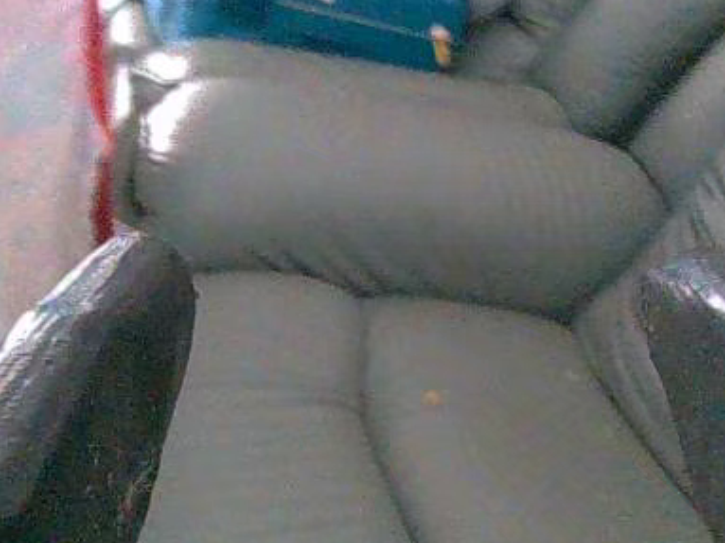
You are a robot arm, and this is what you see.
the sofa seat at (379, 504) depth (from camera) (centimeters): 58.3
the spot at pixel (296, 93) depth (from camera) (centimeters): 87.4
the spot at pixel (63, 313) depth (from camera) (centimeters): 7.7
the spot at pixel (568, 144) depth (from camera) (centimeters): 96.1
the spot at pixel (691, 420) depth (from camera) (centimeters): 9.3
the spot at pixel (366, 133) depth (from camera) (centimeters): 85.0
